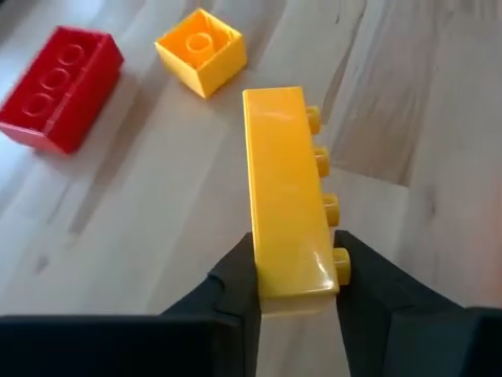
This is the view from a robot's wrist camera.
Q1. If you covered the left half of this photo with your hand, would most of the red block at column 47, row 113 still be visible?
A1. no

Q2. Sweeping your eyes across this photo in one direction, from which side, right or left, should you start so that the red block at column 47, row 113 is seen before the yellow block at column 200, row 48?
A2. left

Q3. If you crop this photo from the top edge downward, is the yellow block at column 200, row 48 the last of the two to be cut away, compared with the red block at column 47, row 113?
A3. no

